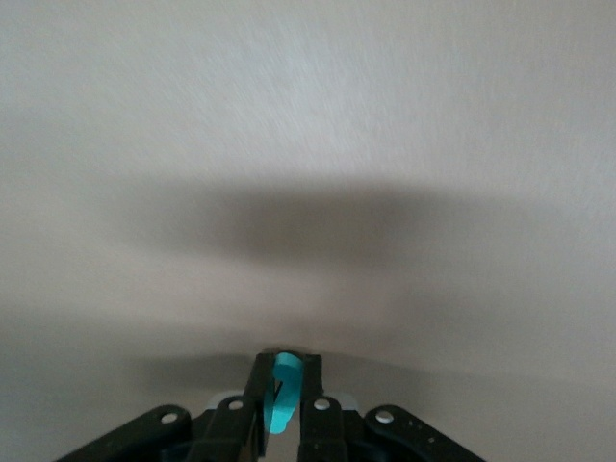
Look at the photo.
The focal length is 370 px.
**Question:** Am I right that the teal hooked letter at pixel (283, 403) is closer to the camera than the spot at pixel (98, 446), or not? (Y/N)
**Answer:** N

